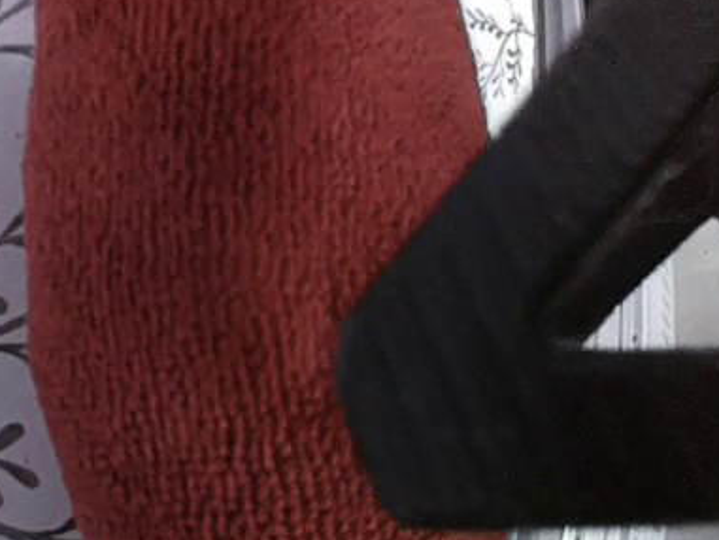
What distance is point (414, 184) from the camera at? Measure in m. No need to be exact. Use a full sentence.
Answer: From where the picture was taken, point (414, 184) is about 0.06 m away.
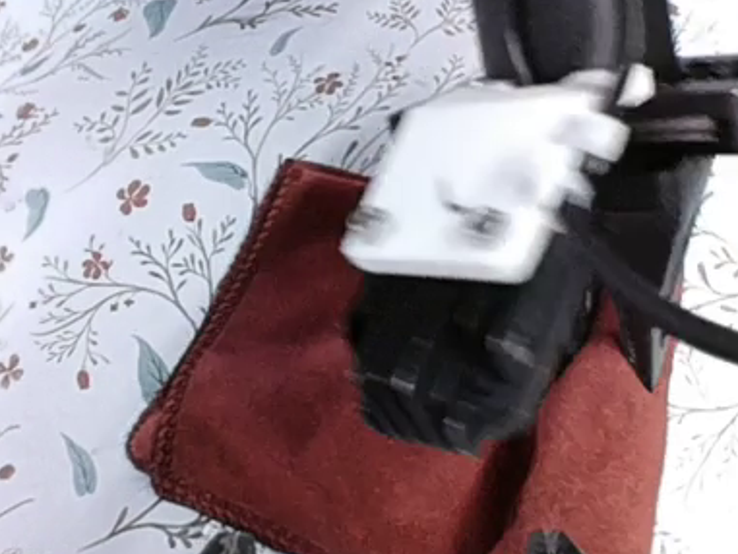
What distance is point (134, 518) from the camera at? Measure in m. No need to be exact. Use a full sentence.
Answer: From where the picture was taken, point (134, 518) is about 0.22 m away.
